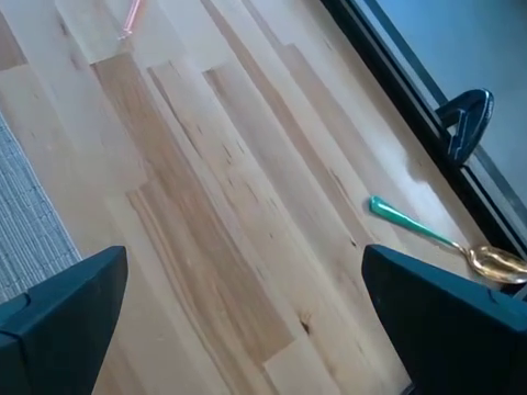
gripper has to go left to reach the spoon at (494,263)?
no
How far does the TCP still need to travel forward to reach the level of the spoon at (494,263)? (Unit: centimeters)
21.1 cm
